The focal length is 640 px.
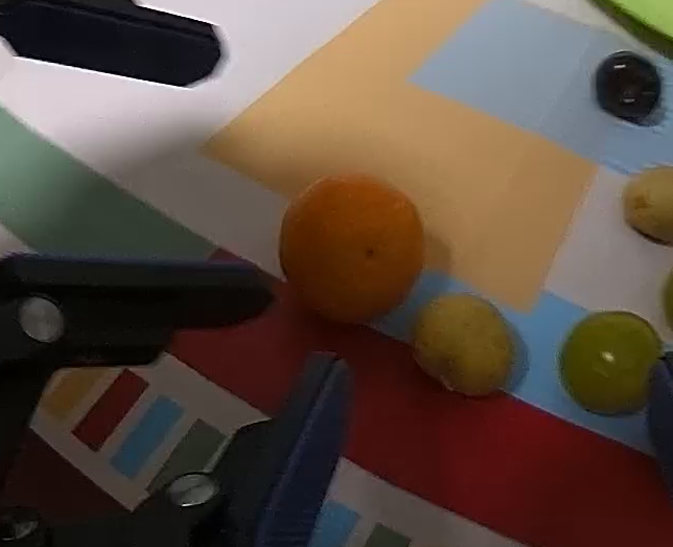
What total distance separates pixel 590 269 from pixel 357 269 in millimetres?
85

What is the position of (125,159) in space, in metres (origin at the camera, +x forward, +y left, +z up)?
(0.222, 0.078, 0.038)

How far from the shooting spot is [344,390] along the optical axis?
0.382 feet

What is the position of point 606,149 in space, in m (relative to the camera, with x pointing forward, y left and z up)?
(0.233, -0.105, 0.048)

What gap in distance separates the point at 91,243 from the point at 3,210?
0.041 meters

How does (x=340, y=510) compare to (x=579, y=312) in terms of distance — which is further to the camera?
(x=579, y=312)

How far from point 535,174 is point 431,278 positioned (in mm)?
64

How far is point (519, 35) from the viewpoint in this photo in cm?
27.9

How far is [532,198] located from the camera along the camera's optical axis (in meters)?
0.216

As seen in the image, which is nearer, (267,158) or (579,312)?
(579,312)

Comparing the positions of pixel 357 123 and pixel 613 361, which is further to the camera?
pixel 357 123

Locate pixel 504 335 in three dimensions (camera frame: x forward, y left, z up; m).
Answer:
(0.160, -0.042, -0.016)

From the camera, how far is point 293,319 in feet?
0.610

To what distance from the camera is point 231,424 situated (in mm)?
166

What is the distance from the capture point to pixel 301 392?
0.108 m

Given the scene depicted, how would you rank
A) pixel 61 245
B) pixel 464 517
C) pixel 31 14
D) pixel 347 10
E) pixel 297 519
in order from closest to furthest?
pixel 297 519, pixel 31 14, pixel 464 517, pixel 61 245, pixel 347 10

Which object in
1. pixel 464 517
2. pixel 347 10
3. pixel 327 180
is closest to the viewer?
pixel 464 517

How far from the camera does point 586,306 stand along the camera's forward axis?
0.621 ft

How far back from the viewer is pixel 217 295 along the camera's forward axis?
0.118m

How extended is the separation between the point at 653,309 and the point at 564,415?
0.052 metres

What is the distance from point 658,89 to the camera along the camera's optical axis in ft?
0.750

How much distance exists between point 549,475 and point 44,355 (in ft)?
0.411

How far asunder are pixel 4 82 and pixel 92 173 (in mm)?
78
